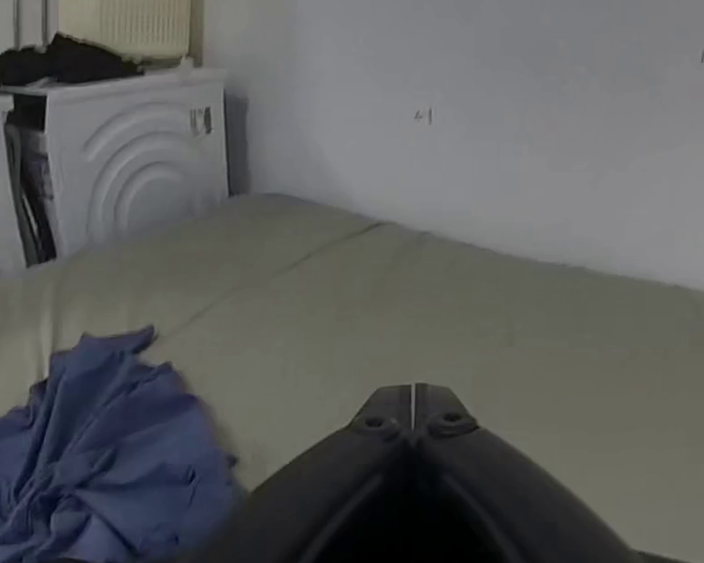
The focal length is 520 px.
Taking depth into account, the spot at pixel column 137, row 152 and the spot at pixel column 325, row 212 are 19.9 in apart.
Taking depth into account, the spot at pixel column 468, row 23 and the spot at pixel column 486, row 71 are 4.8 in apart.
Taking depth into account, the spot at pixel column 477, row 385 and the spot at pixel column 245, row 26 are 50.6 in apart.
Of the spot at pixel column 477, row 385 and the spot at pixel column 408, row 68, the lower depth value goes to the spot at pixel column 477, row 385.
The image puts the spot at pixel column 486, row 71 at a depth of 41.6 in.
Looking at the spot at pixel column 137, row 152 and the spot at pixel column 468, row 23, what sits nearer the lens is the spot at pixel column 468, row 23.
